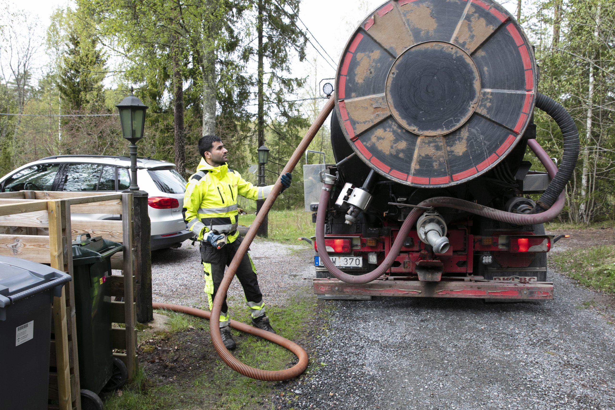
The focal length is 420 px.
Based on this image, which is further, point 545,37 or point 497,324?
point 545,37

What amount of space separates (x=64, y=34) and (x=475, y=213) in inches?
1241

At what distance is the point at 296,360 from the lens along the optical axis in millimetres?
3475

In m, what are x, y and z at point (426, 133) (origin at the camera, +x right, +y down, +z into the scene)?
(0.98, -0.59, 3.45)

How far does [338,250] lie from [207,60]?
10.1 meters

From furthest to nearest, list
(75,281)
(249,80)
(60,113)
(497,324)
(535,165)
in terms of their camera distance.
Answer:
(60,113) > (249,80) > (535,165) > (497,324) > (75,281)

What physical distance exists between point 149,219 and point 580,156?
12454 mm

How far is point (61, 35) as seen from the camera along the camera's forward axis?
2755 centimetres

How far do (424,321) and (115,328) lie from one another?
9.63 ft

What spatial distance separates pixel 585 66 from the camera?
447 inches

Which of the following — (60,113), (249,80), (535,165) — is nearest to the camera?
(535,165)

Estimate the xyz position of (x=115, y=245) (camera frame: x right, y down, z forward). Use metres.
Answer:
(-1.35, 0.29, 2.95)

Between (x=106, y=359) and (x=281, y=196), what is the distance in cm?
1823

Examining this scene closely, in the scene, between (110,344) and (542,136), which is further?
(542,136)

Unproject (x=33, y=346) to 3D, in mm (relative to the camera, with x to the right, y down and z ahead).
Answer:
(-1280, 663, 1961)

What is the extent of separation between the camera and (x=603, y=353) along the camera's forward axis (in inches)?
137

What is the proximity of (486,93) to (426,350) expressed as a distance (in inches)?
86.7

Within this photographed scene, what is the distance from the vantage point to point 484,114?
3359 mm

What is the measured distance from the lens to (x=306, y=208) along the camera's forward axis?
539 cm

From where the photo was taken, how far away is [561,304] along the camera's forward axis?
16.1 feet

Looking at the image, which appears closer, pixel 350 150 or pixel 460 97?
pixel 460 97

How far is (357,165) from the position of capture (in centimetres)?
431

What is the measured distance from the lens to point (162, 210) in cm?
682
